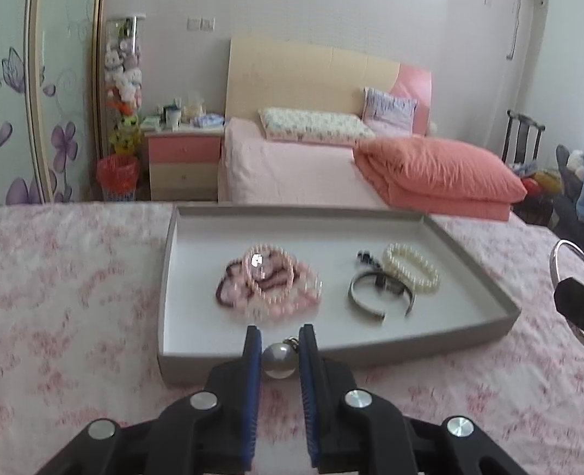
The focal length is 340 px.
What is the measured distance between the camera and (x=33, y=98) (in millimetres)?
1030

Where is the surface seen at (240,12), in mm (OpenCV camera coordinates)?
(-313, -1456, 1791)

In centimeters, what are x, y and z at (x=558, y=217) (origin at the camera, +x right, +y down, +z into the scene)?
(172.0, -15.4, 164.7)

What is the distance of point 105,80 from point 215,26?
2.524ft

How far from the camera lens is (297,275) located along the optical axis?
321 millimetres

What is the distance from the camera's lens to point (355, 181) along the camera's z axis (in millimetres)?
1458

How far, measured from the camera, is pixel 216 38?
1852 millimetres

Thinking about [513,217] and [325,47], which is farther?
[325,47]

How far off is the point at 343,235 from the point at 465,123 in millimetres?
2766

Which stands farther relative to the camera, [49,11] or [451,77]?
[451,77]

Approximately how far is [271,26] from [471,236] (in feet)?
6.59

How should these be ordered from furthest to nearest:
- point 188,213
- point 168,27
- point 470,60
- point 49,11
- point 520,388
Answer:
point 470,60
point 168,27
point 49,11
point 188,213
point 520,388

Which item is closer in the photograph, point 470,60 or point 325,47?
point 325,47

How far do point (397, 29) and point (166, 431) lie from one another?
2.64 m

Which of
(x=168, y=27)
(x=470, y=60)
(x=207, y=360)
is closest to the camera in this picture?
(x=207, y=360)

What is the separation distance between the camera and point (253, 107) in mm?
2077

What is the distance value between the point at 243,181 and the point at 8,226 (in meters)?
1.01

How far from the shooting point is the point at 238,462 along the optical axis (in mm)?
57

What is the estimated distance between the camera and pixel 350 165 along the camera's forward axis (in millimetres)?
1614

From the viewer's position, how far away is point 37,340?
20.6cm

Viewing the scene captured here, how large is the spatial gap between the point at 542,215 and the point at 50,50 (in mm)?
3246

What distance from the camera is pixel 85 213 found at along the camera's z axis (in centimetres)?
38.1

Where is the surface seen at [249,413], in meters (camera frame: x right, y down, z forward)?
(-0.010, 0.041, 0.069)
